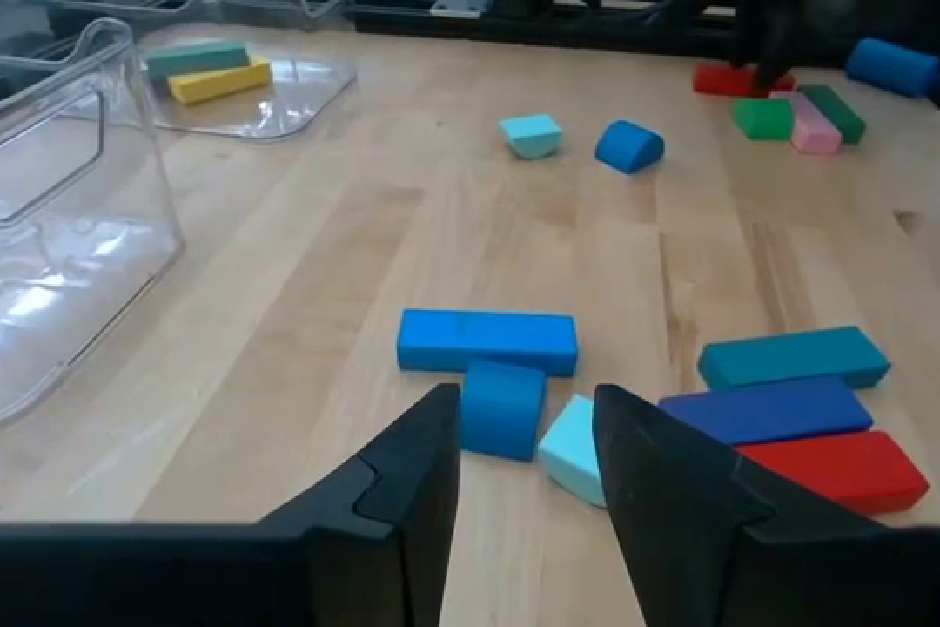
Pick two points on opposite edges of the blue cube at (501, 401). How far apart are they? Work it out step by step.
True size ≈ 3.4 cm
Endpoints: (493, 454), (508, 365)
Size in pixels = √((508 − 493)² + (454 − 365)²) = 90 px
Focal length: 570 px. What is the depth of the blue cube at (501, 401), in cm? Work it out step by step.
Distance = focal length × true size ÷ size in pixels = 570 × 3.4 ÷ 90 = 21.5 cm
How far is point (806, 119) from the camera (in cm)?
39.2
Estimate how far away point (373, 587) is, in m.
0.052
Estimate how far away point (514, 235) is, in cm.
31.4
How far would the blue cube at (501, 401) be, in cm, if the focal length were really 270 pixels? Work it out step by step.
Distance = focal length × true size ÷ size in pixels = 270 × 3.4 ÷ 90 = 10.2 cm
